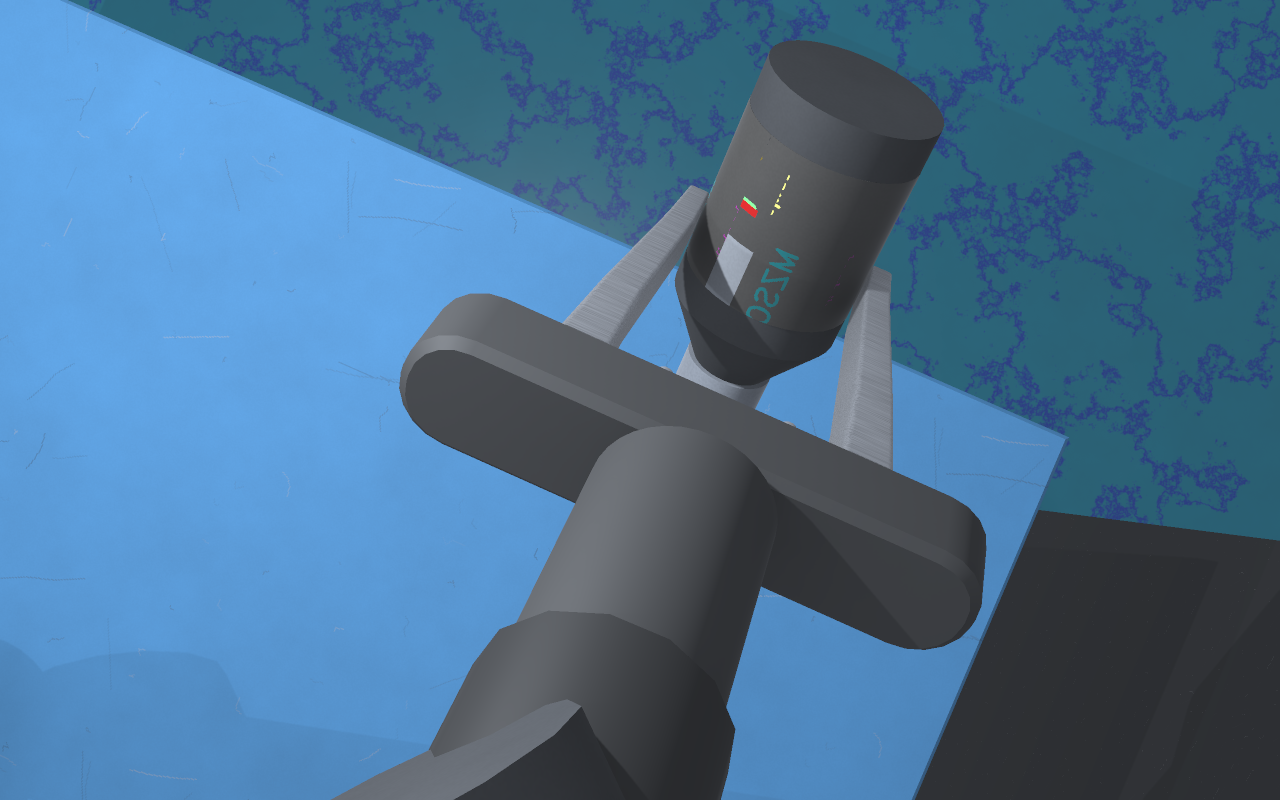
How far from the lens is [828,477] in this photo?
35.0cm

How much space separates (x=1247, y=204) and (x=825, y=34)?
1.526ft

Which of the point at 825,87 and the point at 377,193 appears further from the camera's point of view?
the point at 377,193

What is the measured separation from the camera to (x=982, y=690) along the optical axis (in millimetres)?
1317

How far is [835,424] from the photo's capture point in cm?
40.8

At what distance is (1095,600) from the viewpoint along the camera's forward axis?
1.130m

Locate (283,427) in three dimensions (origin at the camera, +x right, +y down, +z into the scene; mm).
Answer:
(-182, 14, 744)

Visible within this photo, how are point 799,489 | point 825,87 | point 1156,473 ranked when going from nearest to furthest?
point 799,489
point 825,87
point 1156,473

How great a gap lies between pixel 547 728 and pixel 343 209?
0.560 meters

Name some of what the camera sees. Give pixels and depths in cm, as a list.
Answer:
- bottle [798,213]: 42.9 cm

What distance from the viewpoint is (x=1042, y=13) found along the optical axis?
4.906ft

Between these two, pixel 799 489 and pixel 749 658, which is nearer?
pixel 799 489

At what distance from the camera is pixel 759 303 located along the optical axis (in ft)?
1.468

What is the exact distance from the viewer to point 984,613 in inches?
29.13

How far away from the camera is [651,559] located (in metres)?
0.295

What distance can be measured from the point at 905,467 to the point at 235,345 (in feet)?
1.144

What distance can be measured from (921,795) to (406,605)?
2.552 feet

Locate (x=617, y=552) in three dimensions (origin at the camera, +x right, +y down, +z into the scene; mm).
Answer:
(-5, 31, 297)
